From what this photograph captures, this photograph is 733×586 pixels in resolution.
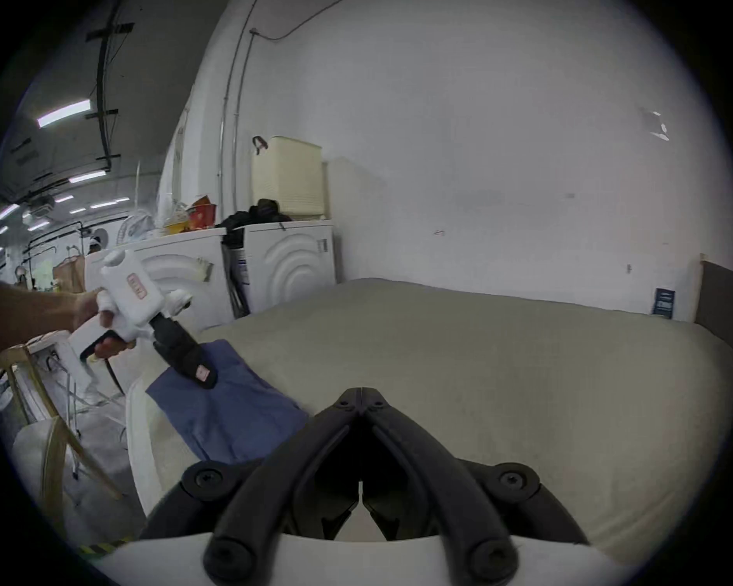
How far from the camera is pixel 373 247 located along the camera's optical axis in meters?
1.24

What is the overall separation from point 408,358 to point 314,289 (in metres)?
0.81

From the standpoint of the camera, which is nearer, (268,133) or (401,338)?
(401,338)

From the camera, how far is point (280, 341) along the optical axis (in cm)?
52.8

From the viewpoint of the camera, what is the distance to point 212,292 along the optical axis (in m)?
0.69

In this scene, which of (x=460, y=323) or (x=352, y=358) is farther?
(x=460, y=323)

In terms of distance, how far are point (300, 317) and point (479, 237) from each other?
0.83m

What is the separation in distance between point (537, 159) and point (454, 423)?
1.05 metres

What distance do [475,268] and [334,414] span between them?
40.27 inches

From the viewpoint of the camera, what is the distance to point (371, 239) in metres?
1.23

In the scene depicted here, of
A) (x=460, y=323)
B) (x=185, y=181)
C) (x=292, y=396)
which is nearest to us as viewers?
(x=292, y=396)

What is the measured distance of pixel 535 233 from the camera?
749 mm

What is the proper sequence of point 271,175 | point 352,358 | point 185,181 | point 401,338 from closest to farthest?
point 352,358, point 401,338, point 271,175, point 185,181

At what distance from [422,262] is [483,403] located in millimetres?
880

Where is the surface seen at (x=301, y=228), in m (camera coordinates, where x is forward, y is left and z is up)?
(1.028, 0.321, 0.318)

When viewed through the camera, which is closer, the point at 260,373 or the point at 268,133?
the point at 260,373

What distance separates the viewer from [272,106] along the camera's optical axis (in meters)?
1.40

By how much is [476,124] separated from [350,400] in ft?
3.87

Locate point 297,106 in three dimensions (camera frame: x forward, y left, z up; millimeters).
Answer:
(1268, 537, 1457)

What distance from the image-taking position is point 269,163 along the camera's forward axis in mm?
961

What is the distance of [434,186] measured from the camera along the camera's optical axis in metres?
0.96

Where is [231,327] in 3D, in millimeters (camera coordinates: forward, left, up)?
(612, 429, -111)

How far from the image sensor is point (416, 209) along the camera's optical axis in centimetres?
104.4
